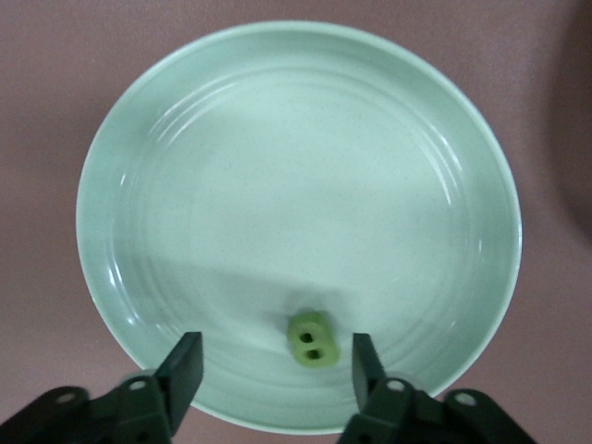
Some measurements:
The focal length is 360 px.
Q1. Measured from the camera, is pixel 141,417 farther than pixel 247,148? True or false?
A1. false

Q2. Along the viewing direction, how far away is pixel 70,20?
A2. 160 mm

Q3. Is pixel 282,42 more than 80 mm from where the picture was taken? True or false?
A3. true

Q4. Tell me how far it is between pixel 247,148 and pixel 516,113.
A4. 120 mm

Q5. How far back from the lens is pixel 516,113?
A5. 156 mm

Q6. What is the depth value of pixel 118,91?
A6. 168 mm

